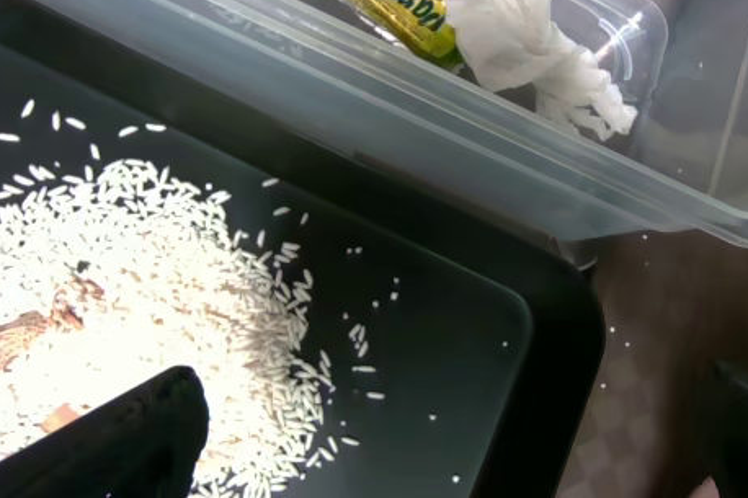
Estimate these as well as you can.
Hey, is the black tray @ (490, 293) within 0.3 metres of your fingertips right now?
Yes.
